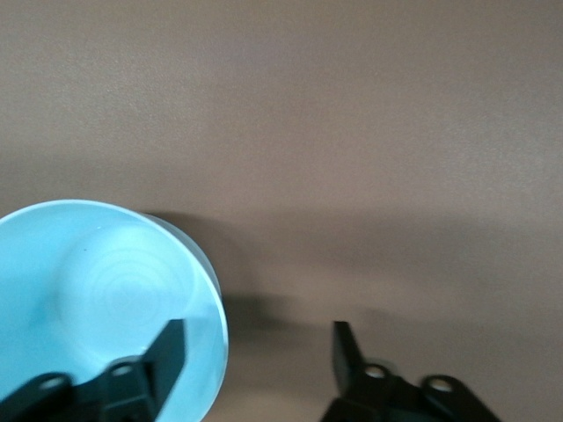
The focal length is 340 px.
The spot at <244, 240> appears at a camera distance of 0.184 metres.
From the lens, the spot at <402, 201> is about 0.182 metres away.
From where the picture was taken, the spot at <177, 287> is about 0.182 metres away.
